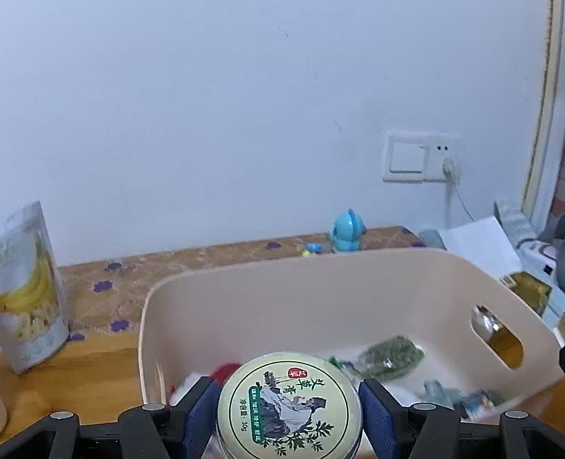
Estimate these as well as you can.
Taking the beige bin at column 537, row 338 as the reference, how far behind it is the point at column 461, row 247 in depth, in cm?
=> about 17 cm
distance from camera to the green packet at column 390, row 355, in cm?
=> about 37 cm
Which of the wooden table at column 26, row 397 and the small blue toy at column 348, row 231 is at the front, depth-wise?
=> the wooden table
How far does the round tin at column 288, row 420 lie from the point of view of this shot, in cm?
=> about 12 cm
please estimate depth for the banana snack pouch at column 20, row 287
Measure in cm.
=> about 36 cm
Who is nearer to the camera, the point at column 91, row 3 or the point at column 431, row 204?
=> the point at column 91, row 3
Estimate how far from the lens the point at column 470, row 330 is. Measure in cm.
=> about 36 cm
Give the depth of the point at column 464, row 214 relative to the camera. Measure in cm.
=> about 79 cm
